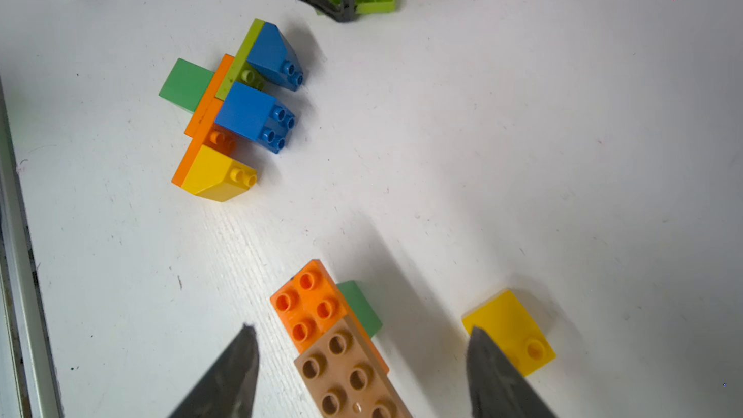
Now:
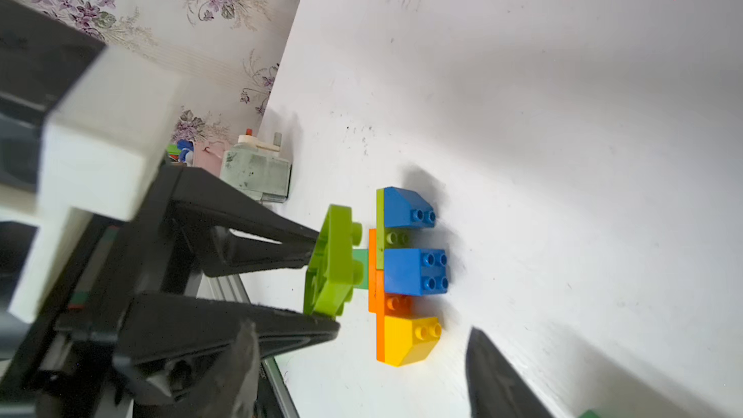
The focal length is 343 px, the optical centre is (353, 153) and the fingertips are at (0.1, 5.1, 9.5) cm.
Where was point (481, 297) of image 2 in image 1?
[308, 170]
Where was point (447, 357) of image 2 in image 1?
[248, 207]
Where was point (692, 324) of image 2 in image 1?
[454, 245]
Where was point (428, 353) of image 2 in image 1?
[230, 197]
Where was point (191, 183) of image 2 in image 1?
out of view
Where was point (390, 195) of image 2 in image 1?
[268, 32]
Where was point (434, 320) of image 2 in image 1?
[252, 171]
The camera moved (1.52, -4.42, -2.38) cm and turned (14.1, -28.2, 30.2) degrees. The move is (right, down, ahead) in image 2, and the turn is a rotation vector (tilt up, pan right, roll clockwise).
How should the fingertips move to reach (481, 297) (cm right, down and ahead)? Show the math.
In image 1: (308, 170)
Lens distortion: small, but non-square pixels can throw off triangulation
Depth ~ 24.2 cm
Right of the camera ~ 9.0 cm
Down from the camera ~ 9.5 cm
Offset = (right, down, depth) - fingertips = (9.0, 9.5, 24.2) - (0.1, 5.1, 9.5) = (8.9, 4.4, 14.7) cm
Between the fingers? no
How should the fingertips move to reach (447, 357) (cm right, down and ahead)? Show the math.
In image 1: (248, 207)
Lens distortion: small, but non-square pixels can throw off triangulation
Depth ~ 25.4 cm
Right of the camera ~ 7.0 cm
Down from the camera ~ 14.1 cm
Offset = (right, down, depth) - fingertips = (7.0, 14.1, 25.4) - (0.1, 5.1, 9.5) = (6.9, 9.0, 15.9) cm
Between the fingers? no
